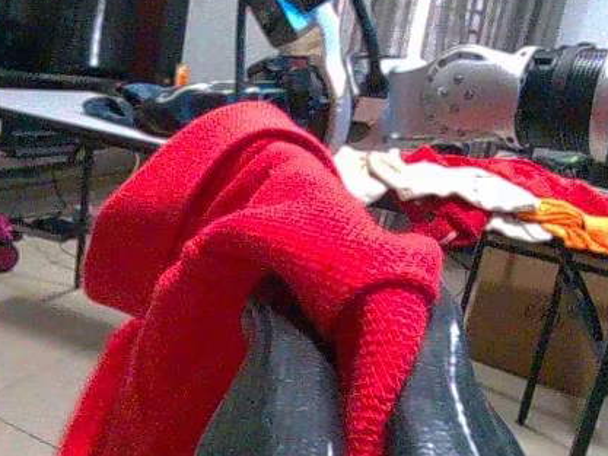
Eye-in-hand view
Please verify whether the lens is less than 200 mm from the spot at pixel (x=438, y=115).
Answer: No.
Does the spot at pixel (x=395, y=171) appear deeper in the image than the spot at pixel (x=327, y=359)?
Answer: Yes.
Find the distance between the spot at pixel (x=528, y=220) and the camera. Reply in plain English.
Answer: Seen from the camera, the spot at pixel (x=528, y=220) lies at a depth of 1010 mm.
Compared to the spot at pixel (x=505, y=433), how much farther from the lens is the spot at pixel (x=355, y=124)? Reply in plain English.
Answer: How much farther the spot at pixel (x=355, y=124) is than the spot at pixel (x=505, y=433) from the camera: 360 mm.
At what distance from the camera does the spot at pixel (x=177, y=184) appear? Reply in plain English.
Answer: From the look of it, the spot at pixel (x=177, y=184) is 133 mm from the camera.
Work out how far the spot at pixel (x=355, y=124) is from the spot at pixel (x=395, y=171). Reply in plain English.
Answer: The distance from the spot at pixel (x=355, y=124) to the spot at pixel (x=395, y=171) is 616 mm.
